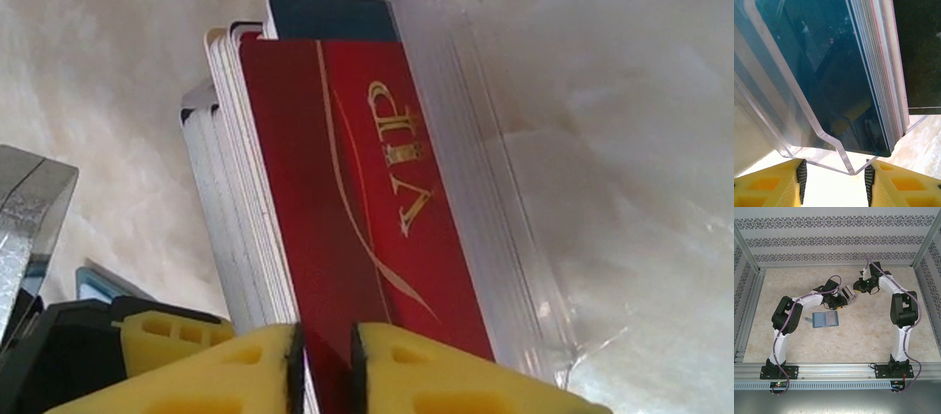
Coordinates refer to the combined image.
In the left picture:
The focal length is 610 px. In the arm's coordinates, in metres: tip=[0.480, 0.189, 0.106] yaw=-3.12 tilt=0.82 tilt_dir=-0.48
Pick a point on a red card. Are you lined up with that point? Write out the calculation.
Red card: pixel (355, 180)
Spot straight below the gripper: (423, 305)
Offset right in the picture ≈ -0.012 m
Offset up in the picture ≈ 0.023 m
Picture right, in the arm's axes = (cos(yaw), sin(yaw)) = (cos(-3.12), sin(-3.12)) = (-1.000, -0.022)
Picture up, in the arm's axes = (-sin(yaw), cos(yaw)) = (0.022, -1.000)
Move = offset right × picture right + offset up × picture up = -0.012 × (-1.000, -0.022) + 0.023 × (0.022, -1.000) = (0.013, -0.023) m
Target = tip + move = (0.480, 0.189) + (0.013, -0.023) = (0.493, 0.166) m
Distance to move = √(0.013² + (-0.023)²) = 0.026 m
Lined up (within 0.02 m)? 0.026 ≥ 0.02, so no
